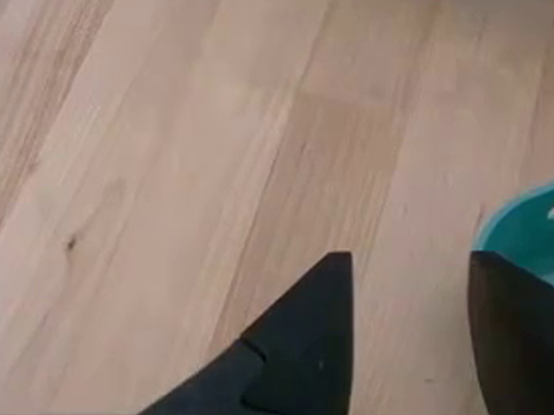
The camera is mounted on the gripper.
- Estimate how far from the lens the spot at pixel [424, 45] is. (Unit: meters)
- Maybe 0.260 meters.
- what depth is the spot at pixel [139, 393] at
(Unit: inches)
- It's 8.9 inches away.
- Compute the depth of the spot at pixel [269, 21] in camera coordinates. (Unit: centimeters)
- About 27.5 centimeters from the camera.
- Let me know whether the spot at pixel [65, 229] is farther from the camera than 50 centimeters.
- No
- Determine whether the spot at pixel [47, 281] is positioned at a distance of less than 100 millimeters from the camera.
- No
